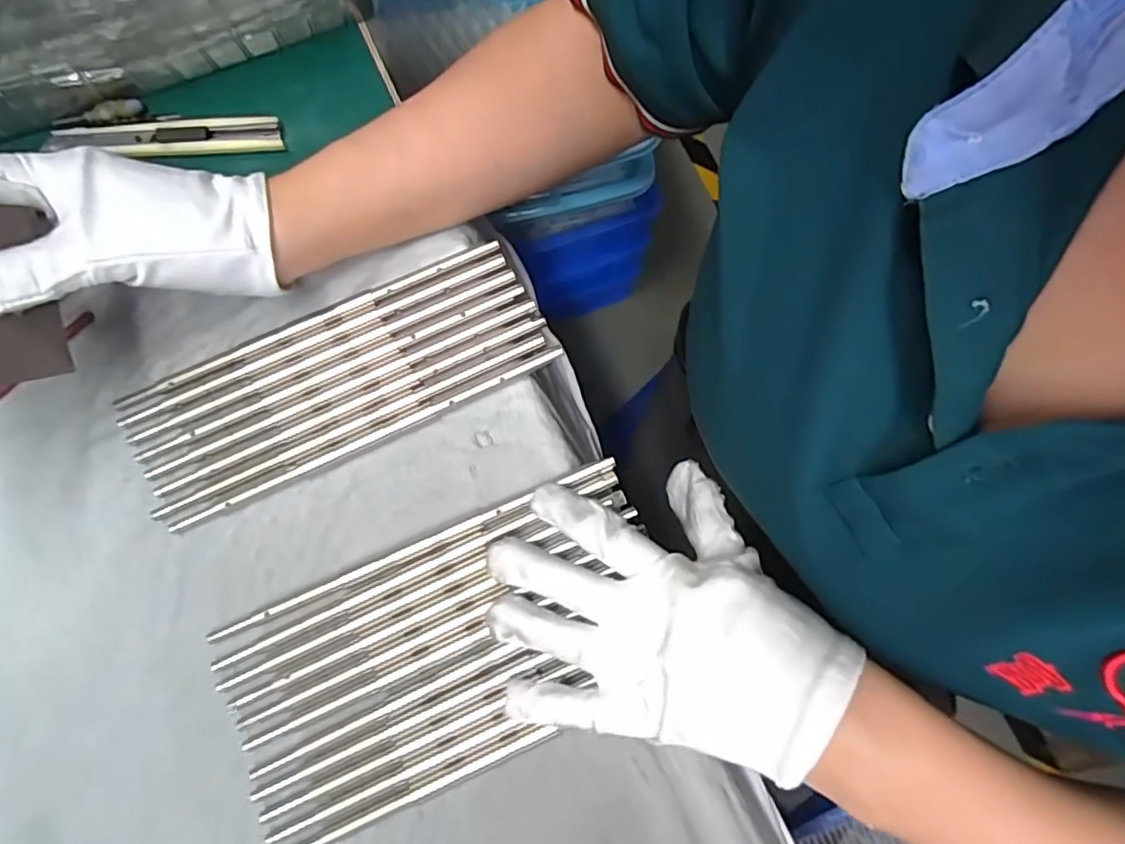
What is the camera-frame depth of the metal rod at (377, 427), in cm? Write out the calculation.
Opposite edges: (152, 518), (553, 335)
Real size across the line of sight ≈ 22.6 cm
Size in the image = sqrt((553 - 152)^2 + (518 - 335)^2) = 441 px
Focal length ≈ 620 px
Distance from the camera = focal length * real size / size in the image = 620 * 22.6 / 441 = 31.8 cm
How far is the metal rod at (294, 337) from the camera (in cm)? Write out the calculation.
Opposite edges: (129, 425), (508, 259)
Real size across the line of sight ≈ 21.7 cm
Size in the image = sqrt((508 - 129)^2 + (425 - 259)^2) = 414 px
Distance from the camera = focal length * real size / size in the image = 620 * 21.7 / 414 = 32.5 cm
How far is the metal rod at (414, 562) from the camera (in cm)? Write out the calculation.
Opposite edges: (215, 668), (623, 489)
Real size across the line of sight ≈ 22.1 cm
Size in the image = sqrt((623 - 215)^2 + (668 - 489)^2) = 446 px
Distance from the camera = focal length * real size / size in the image = 620 * 22.1 / 446 = 30.7 cm
